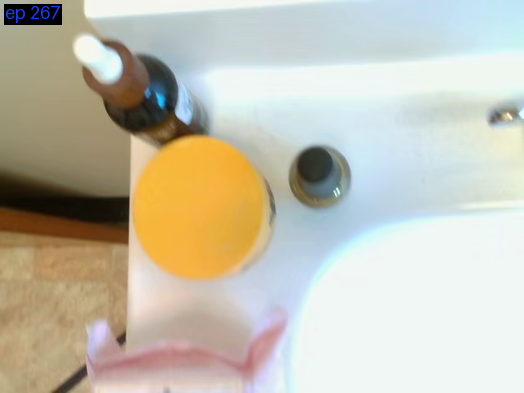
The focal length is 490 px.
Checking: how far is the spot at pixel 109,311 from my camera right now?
Around 39.5 inches.
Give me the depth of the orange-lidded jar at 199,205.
Around 9.7 inches.
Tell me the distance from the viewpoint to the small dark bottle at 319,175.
Around 9.6 inches.
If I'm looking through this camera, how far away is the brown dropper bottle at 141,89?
Around 8.8 inches.
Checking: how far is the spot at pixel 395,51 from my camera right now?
Around 10.9 inches.
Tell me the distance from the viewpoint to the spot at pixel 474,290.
Around 10.7 inches.
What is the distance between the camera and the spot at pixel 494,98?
Around 11.2 inches.
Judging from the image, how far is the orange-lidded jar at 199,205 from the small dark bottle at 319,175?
Around 2.5 inches.
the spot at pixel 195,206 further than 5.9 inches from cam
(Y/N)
Y.
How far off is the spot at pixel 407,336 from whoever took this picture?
Around 10.8 inches.
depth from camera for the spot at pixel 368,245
Around 11.2 inches.
